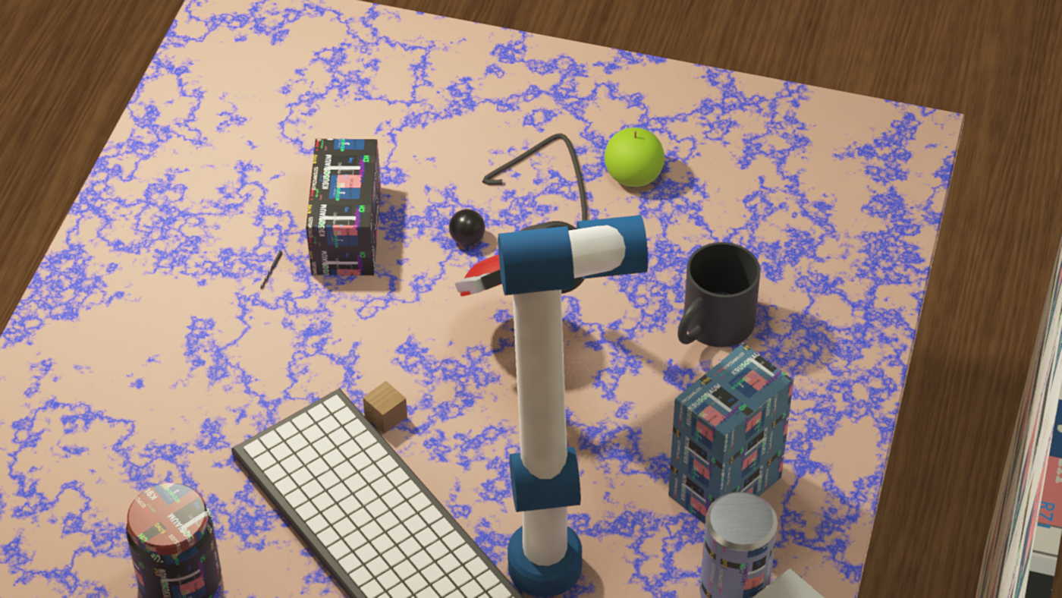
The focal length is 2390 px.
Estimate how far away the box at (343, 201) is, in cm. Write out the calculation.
True span ≈ 14.9 cm
Endpoints: (338, 274), (348, 139)
Span in the image = sqrt((348 - 338)^2 + (274 - 139)^2) = 135 px
Depth = focal length * true span / span in the image = 2390 * 14.9 / 135 = 263.8 cm
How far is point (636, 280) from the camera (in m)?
2.548
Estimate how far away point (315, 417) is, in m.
2.408
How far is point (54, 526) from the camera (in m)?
2.343
